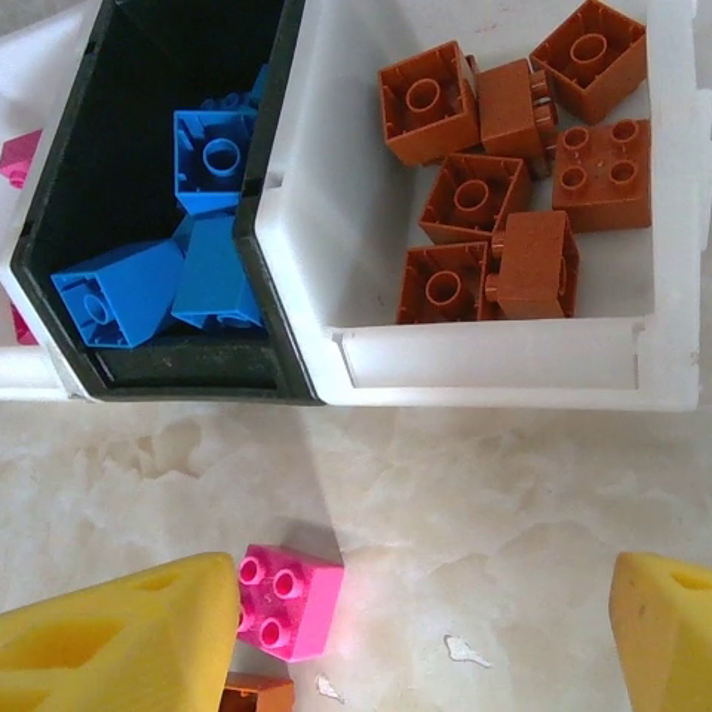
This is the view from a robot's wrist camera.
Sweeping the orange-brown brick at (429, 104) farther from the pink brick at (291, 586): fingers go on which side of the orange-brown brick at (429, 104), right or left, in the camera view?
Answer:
left
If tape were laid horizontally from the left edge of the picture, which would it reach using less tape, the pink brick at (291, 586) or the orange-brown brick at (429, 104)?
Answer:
the pink brick
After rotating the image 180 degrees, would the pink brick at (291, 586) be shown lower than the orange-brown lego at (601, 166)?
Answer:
no
